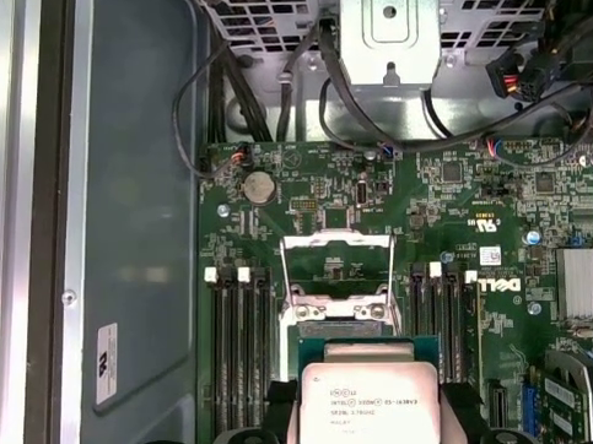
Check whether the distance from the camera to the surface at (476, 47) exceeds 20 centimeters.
yes
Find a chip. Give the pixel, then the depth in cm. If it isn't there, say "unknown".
(368, 428), 14.4 centimeters
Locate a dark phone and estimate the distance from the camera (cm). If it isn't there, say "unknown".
unknown
